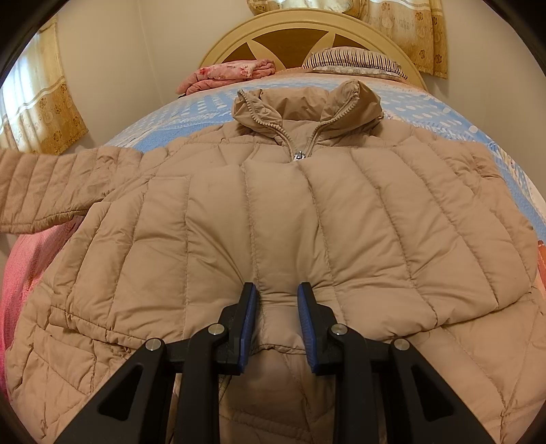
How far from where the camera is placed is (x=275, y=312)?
10.0 cm

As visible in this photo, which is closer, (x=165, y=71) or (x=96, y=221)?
(x=96, y=221)

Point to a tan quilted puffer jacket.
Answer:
[280,218]

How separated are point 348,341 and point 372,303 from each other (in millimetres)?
35

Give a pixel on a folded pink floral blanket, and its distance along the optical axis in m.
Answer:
[228,73], 0.874 m

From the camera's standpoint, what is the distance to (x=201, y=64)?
1.248 metres

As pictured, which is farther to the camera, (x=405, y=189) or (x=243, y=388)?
(x=405, y=189)

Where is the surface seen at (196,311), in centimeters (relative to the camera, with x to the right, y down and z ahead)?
(-4.2, 4.0, 9.9)

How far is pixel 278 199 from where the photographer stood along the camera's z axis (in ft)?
0.426

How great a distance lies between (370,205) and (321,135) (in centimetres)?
13.3

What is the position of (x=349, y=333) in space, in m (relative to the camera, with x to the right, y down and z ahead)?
(0.027, 0.036, 0.067)

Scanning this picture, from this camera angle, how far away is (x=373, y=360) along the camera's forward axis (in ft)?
0.185

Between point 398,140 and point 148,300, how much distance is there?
10.92 inches

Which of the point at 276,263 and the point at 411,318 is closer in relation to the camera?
the point at 411,318

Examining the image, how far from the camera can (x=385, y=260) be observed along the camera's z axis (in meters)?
0.103

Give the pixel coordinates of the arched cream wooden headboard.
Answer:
(308, 28)

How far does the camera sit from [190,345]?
0.061 m

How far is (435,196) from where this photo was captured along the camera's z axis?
0.115 metres

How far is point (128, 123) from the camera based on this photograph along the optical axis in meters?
1.385

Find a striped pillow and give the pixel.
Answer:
[355, 61]

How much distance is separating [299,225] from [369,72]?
3.956 ft
